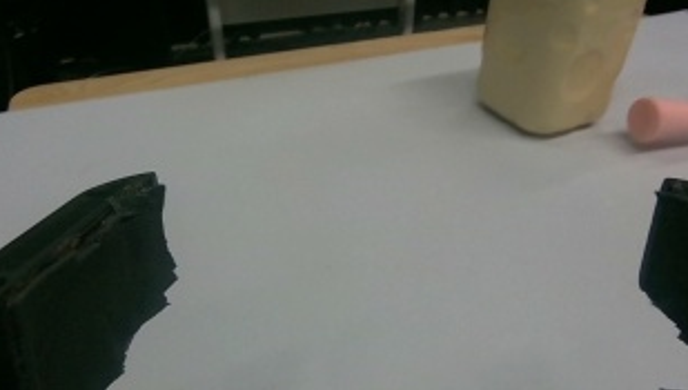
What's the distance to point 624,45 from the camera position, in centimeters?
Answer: Roughly 32.6 cm from the viewpoint.
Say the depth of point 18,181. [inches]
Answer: Around 12.1 in.
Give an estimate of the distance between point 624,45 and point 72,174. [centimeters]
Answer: ~38.0 cm
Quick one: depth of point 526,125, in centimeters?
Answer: Somewhere near 34.9 cm.
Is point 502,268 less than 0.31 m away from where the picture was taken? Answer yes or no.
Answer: yes
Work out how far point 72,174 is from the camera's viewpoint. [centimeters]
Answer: It's roughly 31.3 cm from the lens.
